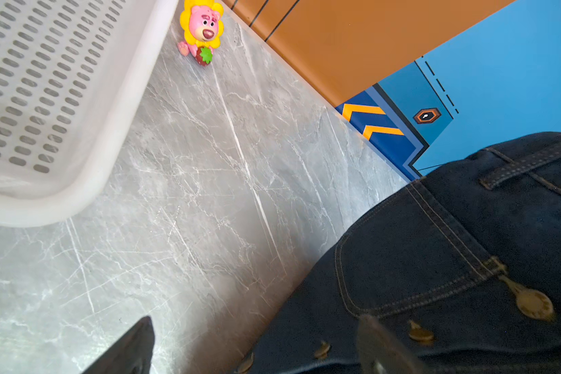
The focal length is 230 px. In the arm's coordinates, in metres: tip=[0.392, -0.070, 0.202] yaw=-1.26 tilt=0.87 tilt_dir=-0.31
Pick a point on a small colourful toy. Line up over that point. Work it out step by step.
Small colourful toy: pixel (201, 23)
Where the gripper would land: (156, 282)
Offset right in the picture ≈ 0.017 m
Offset up in the picture ≈ 0.274 m
Picture right, in the arm's axes = (cos(yaw), sin(yaw)) = (cos(-1.26), sin(-1.26)) = (0.306, -0.952)
Picture up, in the arm's axes = (-sin(yaw), cos(yaw)) = (0.952, 0.306)
Move = offset right * picture right + offset up * picture up = 0.017 * (0.306, -0.952) + 0.274 * (0.952, 0.306) = (0.266, 0.068) m
Goal = tip + move = (0.392, -0.070) + (0.266, 0.068) = (0.658, -0.002) m
Distance to move = sqrt(0.266^2 + 0.068^2) = 0.275 m
Already lined up (within 0.02 m)? 0.275 >= 0.02, so no
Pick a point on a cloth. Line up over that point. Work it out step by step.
Cloth: pixel (495, 216)
Where the gripper would land: (156, 282)
Offset right in the picture ≈ 0.177 m
Offset up in the picture ≈ 0.052 m
Picture right, in the arm's axes = (cos(yaw), sin(yaw)) = (cos(-1.26), sin(-1.26)) = (0.306, -0.952)
Picture up, in the arm's axes = (-sin(yaw), cos(yaw)) = (0.952, 0.306)
Move = offset right * picture right + offset up * picture up = 0.177 * (0.306, -0.952) + 0.052 * (0.952, 0.306) = (0.104, -0.153) m
Goal = tip + move = (0.392, -0.070) + (0.104, -0.153) = (0.496, -0.223) m
Distance to move = sqrt(0.104^2 + (-0.153)^2) = 0.185 m
Already lined up (within 0.02 m)? 0.185 >= 0.02, so no
